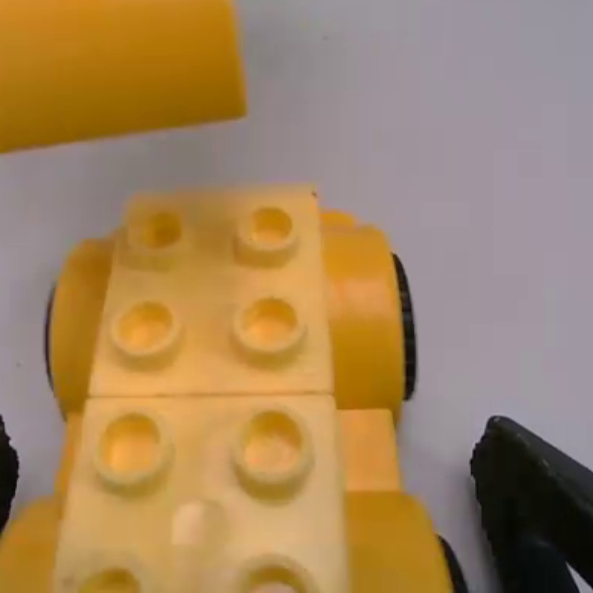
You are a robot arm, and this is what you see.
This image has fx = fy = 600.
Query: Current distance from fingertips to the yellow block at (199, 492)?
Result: approximately 1.1 in
